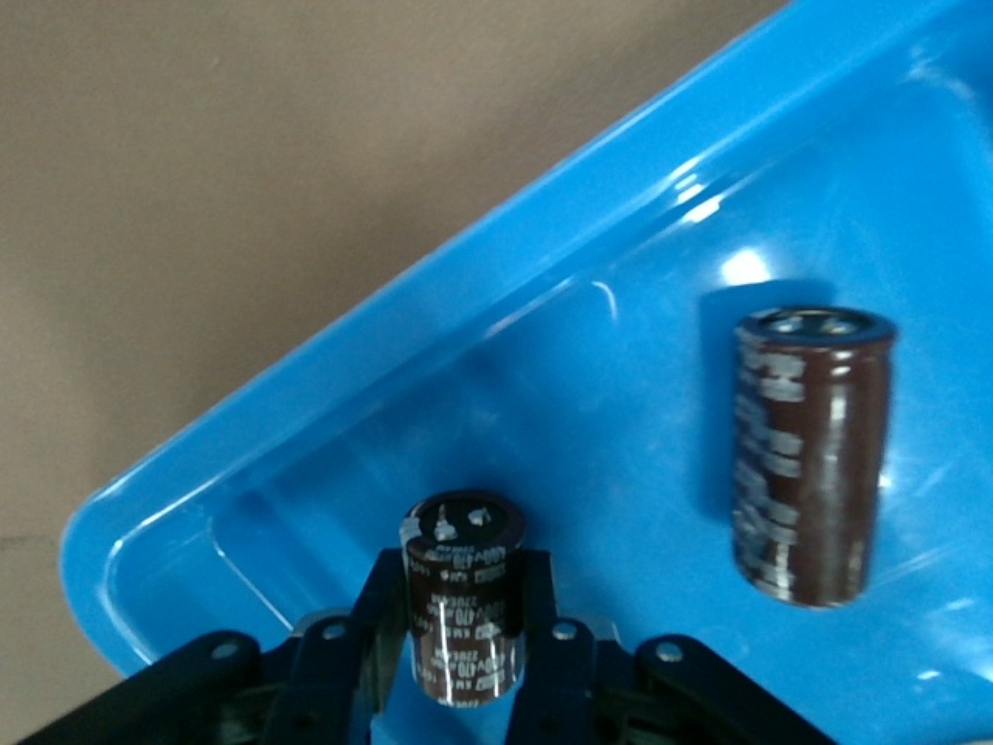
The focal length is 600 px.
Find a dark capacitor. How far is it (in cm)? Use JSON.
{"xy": [463, 598], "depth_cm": 13.8}
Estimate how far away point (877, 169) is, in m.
0.124
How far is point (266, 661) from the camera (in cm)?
11.4
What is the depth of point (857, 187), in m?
0.126
